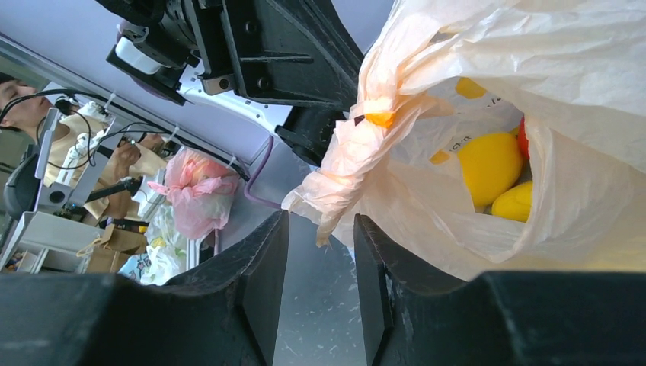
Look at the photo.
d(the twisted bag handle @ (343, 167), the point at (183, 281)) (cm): 8
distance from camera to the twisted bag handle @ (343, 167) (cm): 14
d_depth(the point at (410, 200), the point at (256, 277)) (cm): 8
